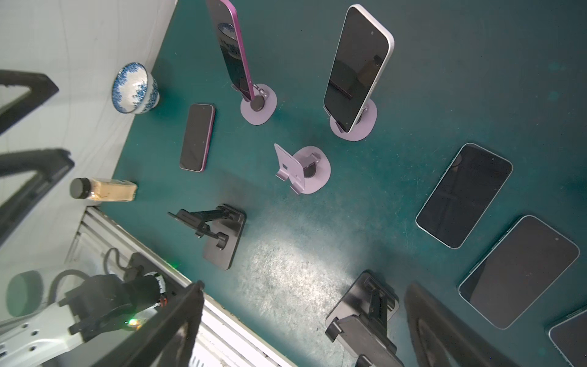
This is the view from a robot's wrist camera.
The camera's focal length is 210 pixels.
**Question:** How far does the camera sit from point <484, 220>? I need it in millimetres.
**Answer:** 313 mm

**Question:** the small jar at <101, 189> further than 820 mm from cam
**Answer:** no

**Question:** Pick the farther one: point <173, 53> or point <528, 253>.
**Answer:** point <173, 53>

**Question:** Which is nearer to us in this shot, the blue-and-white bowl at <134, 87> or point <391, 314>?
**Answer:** point <391, 314>

